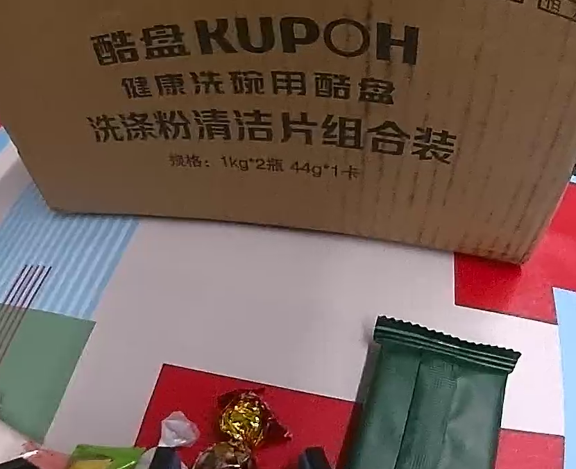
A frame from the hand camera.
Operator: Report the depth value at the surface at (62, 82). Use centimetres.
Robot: 13.8 cm
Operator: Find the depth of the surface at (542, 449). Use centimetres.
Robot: 11.4 cm
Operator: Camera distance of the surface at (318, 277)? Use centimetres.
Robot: 16.7 cm
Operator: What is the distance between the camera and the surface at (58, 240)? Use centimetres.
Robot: 19.6 cm
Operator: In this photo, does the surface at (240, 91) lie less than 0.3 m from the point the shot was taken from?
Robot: Yes
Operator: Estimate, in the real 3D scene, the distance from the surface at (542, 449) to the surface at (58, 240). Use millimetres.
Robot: 231 mm
